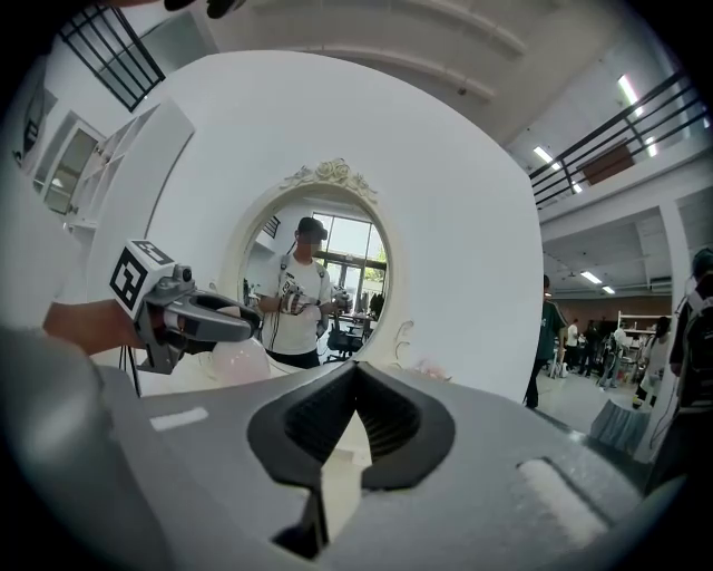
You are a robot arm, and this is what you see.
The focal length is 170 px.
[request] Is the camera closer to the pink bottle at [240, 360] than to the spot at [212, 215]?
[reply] Yes
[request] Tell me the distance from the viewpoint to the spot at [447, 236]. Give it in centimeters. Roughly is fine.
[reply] 49 cm
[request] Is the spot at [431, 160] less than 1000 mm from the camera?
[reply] Yes
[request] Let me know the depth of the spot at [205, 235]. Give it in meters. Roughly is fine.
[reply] 0.42 m
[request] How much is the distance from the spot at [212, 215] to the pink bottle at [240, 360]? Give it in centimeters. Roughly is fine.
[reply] 53 cm
